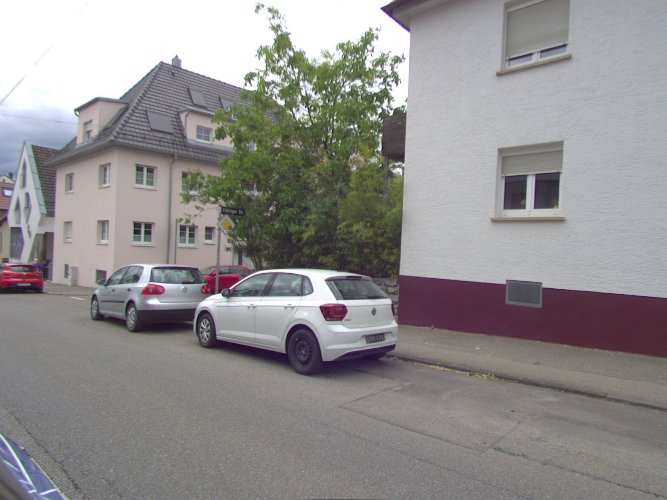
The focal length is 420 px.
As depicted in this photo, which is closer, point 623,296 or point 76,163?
point 623,296

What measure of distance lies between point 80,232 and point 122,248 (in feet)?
16.9

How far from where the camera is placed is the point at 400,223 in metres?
10.5

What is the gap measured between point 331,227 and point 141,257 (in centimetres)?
1459

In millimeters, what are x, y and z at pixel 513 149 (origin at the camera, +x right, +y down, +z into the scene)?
(3638, -1967, 8286)

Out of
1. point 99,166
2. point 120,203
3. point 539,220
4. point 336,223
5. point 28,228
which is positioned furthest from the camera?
point 28,228

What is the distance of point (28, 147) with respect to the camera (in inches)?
1342

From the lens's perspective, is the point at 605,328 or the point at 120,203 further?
the point at 120,203

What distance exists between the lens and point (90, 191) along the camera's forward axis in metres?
23.5

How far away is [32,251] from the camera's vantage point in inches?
1271

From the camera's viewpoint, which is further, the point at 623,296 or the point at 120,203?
the point at 120,203

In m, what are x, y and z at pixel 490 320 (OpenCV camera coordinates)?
(3.18, 1.39, 8.34)

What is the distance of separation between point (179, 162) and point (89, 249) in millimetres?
6878

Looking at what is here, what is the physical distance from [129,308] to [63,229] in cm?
2171

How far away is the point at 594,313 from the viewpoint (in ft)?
23.3

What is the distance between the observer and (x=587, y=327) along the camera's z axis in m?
7.19

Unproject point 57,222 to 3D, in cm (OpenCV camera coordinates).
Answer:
(-1789, -173, 2745)

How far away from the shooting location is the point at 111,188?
846 inches

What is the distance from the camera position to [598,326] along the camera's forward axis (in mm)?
7072

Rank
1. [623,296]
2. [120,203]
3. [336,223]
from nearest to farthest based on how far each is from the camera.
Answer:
[623,296], [336,223], [120,203]

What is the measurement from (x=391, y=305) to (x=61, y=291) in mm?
21326

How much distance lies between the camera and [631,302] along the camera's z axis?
674 cm

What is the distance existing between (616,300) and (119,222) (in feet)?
69.7
